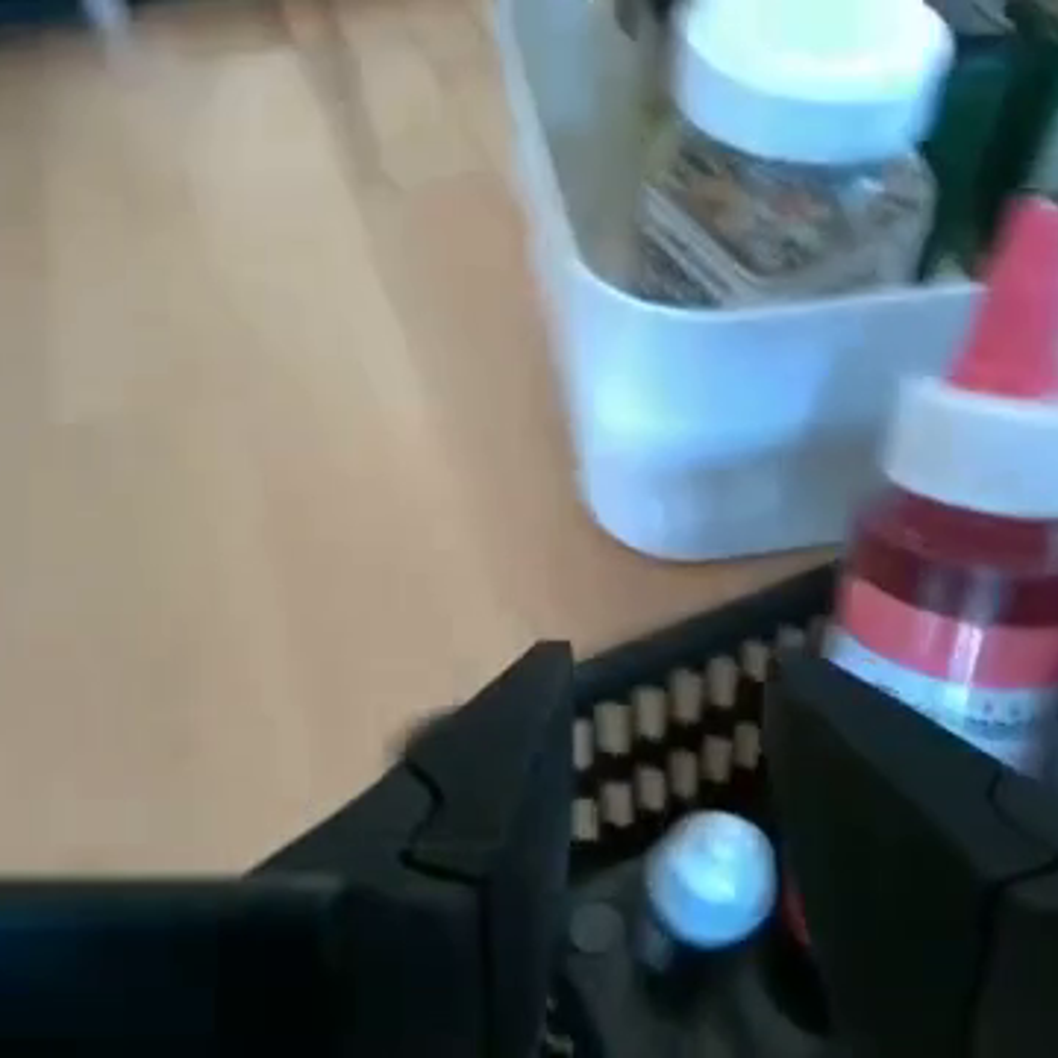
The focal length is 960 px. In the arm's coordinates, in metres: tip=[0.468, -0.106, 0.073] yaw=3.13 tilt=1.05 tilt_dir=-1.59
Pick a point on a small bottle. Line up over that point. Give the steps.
Small bottle: at (703, 877)
Where the gripper would land: (653, 856)
Gap right in the picture ~ 0.007 m
Gap up in the picture ~ -0.005 m
Picture right, in the arm's axes = (cos(yaw), sin(yaw)) = (cos(3.13), sin(3.13)) = (-1.000, 0.012)
Picture up, in the arm's axes = (-sin(yaw), cos(yaw)) = (-0.012, -1.000)
Move = gap right * picture right + gap up * picture up = 0.007 * (-1.000, 0.012) + (-0.005) * (-0.012, -1.000) = (-0.007, 0.005) m
Goal = tip + move = (0.468, -0.106) + (-0.007, 0.005) = (0.461, -0.101) m
Length of the move = sqrt((-0.007)**2 + 0.005**2) = 0.009 m
Lined up already (within 0.02 m)? 0.009 < 0.02, so yes
